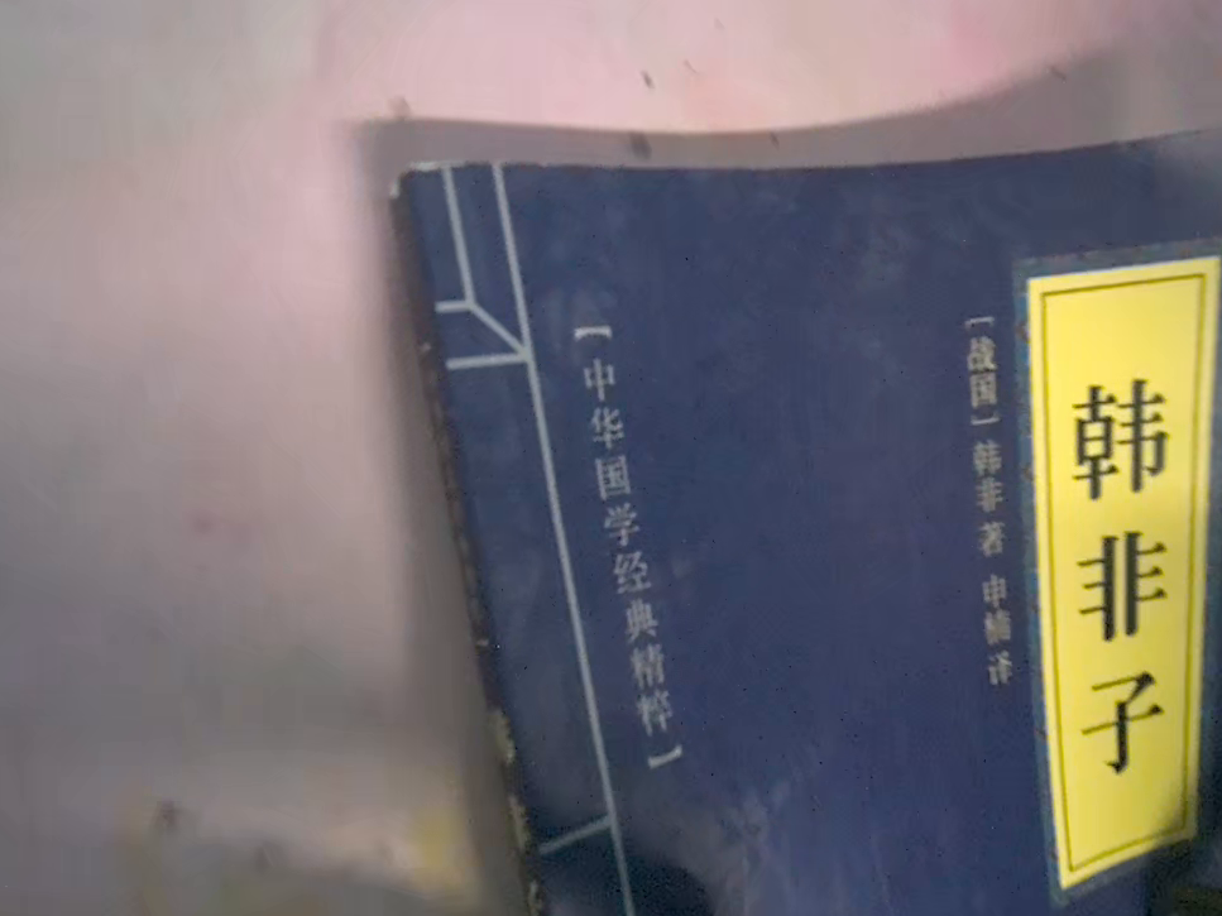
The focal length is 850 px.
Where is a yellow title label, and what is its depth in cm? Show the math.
Pixel: (1125, 327)
Endpoints: (1124, 267), (1124, 861)
Apparent size = 861 - 267 = 594 px
True size ≈ 9.4 cm
Depth = focal length * true size / apparent size = 850 * 9.4 / 594 = 13.5 cm
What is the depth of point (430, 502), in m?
0.10
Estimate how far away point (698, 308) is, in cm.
10.8
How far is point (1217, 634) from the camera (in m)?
0.16
